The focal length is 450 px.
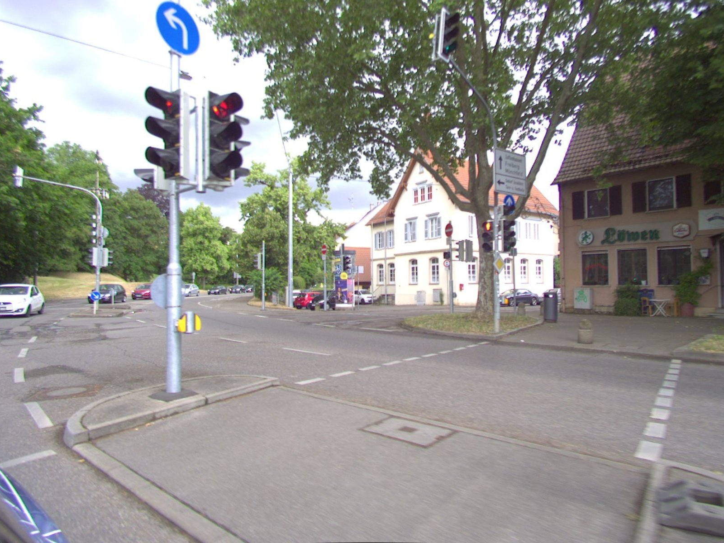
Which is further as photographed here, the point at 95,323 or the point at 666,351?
the point at 95,323

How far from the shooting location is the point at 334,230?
43.4 m

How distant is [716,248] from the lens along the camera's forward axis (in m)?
17.7

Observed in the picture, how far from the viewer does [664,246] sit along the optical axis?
62.7ft

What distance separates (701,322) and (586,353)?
9904 mm

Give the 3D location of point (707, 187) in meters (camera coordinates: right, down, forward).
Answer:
(13.99, -3.32, 17.90)

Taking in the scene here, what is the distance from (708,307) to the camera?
17.9m

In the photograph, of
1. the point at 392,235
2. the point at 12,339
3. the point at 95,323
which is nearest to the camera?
the point at 12,339

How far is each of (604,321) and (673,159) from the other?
6616mm

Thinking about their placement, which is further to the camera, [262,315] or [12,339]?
[262,315]

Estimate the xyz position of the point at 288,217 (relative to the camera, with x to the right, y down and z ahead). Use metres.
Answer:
(-6.17, -4.43, 38.06)

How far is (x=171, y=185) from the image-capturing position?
4.68m

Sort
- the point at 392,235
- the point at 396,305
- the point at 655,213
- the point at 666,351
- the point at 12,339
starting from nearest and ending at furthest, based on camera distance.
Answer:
the point at 666,351
the point at 12,339
the point at 655,213
the point at 396,305
the point at 392,235

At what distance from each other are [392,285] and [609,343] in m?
35.2

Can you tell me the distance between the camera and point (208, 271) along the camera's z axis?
7839 centimetres

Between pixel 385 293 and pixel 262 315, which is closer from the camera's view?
pixel 262 315

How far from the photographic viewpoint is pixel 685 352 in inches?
370

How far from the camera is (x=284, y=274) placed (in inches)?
1370

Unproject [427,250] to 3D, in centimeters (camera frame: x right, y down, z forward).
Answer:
(560, -174, 3813)

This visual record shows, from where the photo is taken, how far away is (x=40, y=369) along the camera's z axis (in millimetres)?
8615

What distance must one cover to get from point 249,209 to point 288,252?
8.58 m

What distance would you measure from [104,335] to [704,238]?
2303 centimetres

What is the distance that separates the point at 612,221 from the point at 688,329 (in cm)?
761
